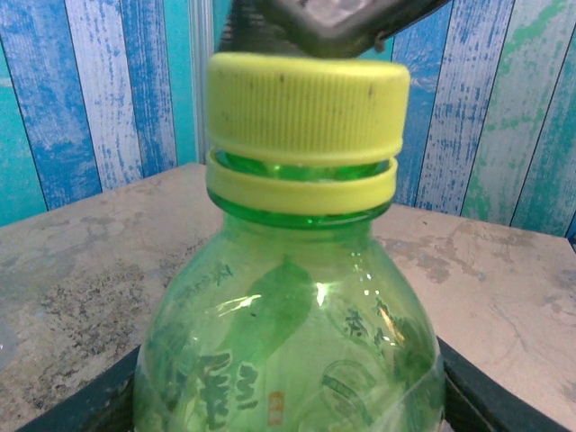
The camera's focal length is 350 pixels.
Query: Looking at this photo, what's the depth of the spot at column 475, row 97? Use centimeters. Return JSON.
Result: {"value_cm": 56.0}
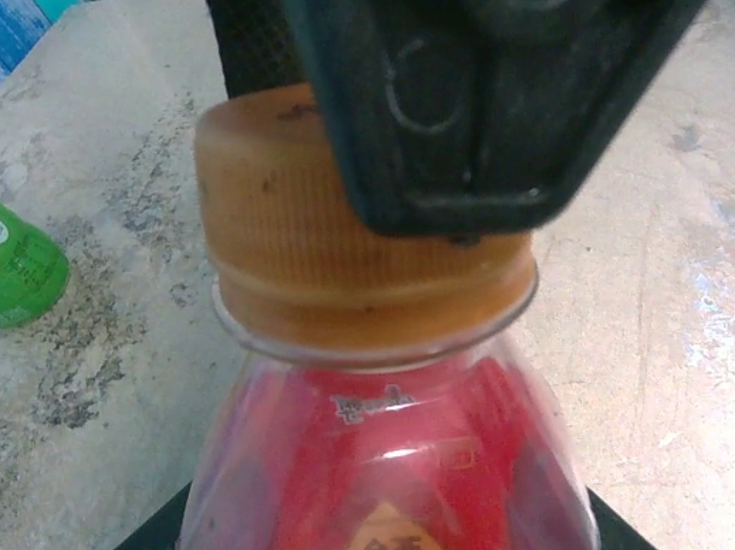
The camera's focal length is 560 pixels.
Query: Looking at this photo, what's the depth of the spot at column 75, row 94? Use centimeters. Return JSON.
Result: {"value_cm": 54.8}
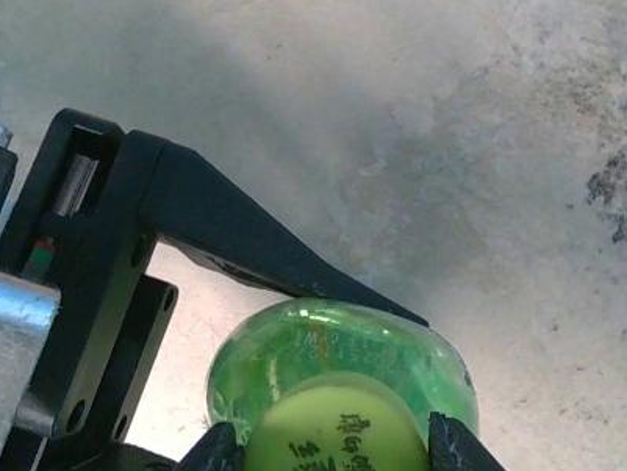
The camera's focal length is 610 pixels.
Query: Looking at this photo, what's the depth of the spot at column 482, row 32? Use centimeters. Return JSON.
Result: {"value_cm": 33.8}
